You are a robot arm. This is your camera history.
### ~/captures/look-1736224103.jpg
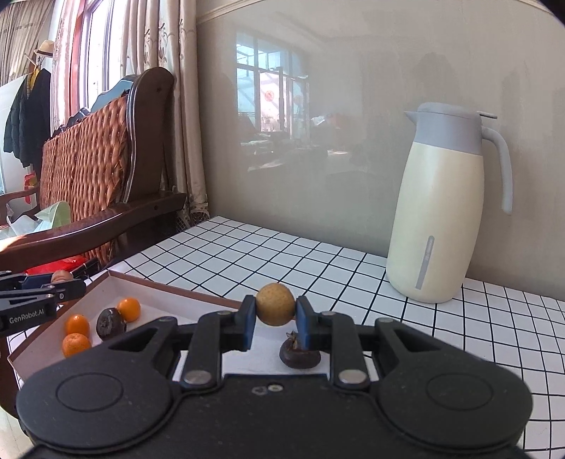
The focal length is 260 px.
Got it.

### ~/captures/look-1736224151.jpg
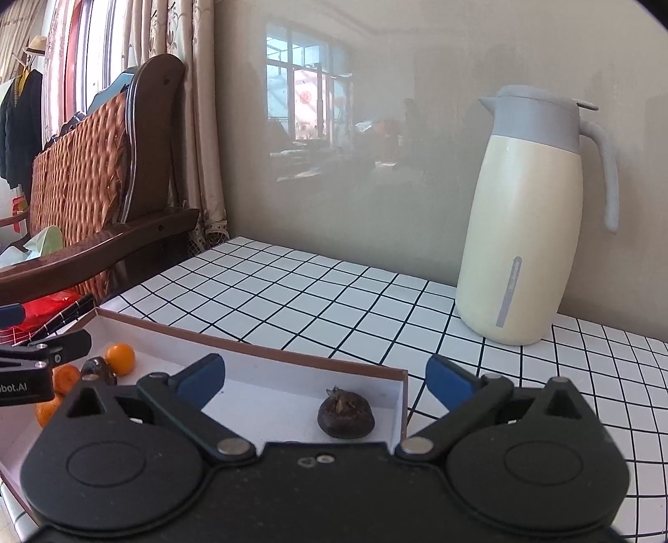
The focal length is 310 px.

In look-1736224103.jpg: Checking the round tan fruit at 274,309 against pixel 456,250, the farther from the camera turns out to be pixel 456,250.
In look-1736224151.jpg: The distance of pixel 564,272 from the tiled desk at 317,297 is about 11.9 inches.
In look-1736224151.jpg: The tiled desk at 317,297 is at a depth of 16.0 inches.
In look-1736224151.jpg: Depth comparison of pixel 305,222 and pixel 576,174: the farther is pixel 305,222.
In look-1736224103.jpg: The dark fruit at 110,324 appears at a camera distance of 10.2 inches.
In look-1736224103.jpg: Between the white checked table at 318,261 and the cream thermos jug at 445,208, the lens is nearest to the cream thermos jug.
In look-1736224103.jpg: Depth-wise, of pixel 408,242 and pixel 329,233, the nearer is pixel 408,242.
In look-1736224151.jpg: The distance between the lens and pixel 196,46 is 17.6 inches.
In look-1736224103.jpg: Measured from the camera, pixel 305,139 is 19.7 inches away.
